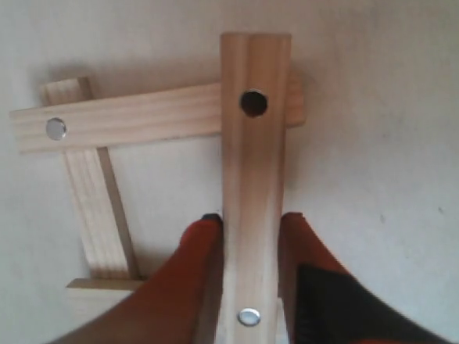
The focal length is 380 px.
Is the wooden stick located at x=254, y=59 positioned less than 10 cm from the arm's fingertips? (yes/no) yes
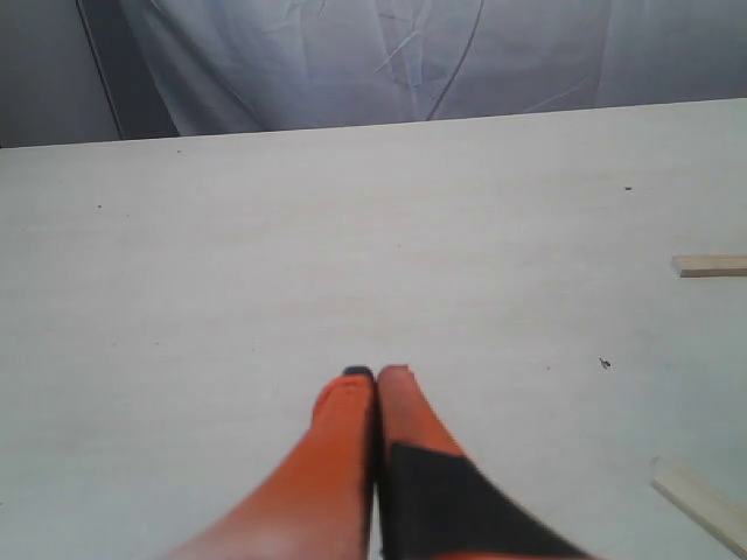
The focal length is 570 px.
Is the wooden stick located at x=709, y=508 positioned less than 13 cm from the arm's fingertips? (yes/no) no
